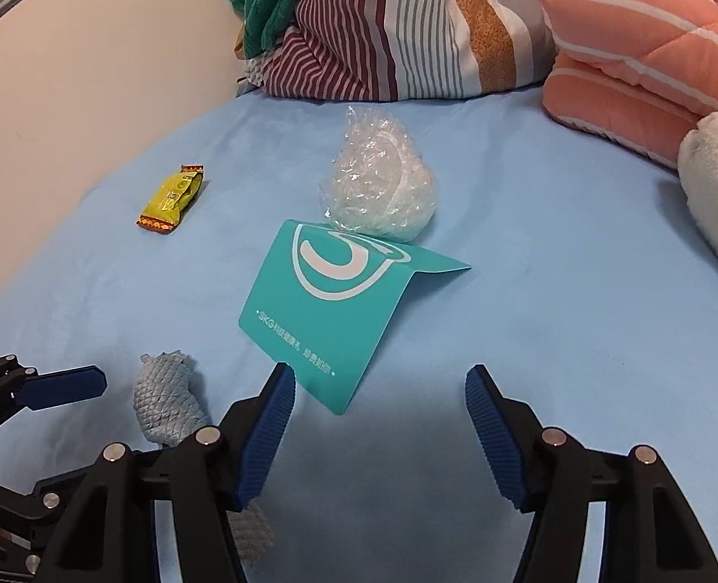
measured depth of the point at (631, 106) (centimeters):
19.0
foreground pick, the point at (361, 163) vs the point at (558, 325):
point at (558, 325)
the point at (558, 325) / the point at (122, 380) distance (centimeters):
24.2
which nearer the point at (493, 191) or the point at (154, 441):
point at (154, 441)
camera proximity the point at (122, 380) vs the point at (557, 471):
point at (557, 471)
point-to-point distance the point at (631, 106)–the point at (361, 163) (centimeters):
25.4
point-to-point distance the point at (557, 471)–the point at (493, 191) (centimeters):
19.1
